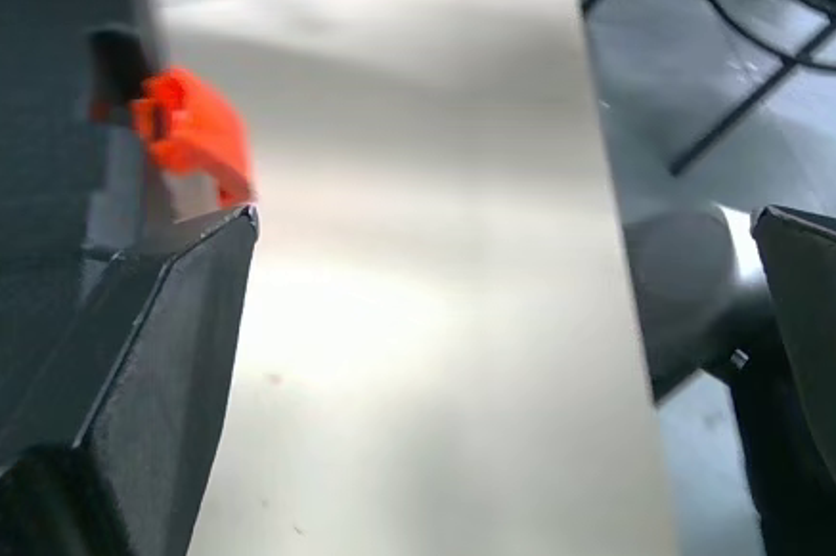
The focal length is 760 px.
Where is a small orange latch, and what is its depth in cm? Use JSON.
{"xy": [188, 123], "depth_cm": 19.2}
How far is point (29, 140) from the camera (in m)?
0.161
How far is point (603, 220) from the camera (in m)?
0.264
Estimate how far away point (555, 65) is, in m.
0.312
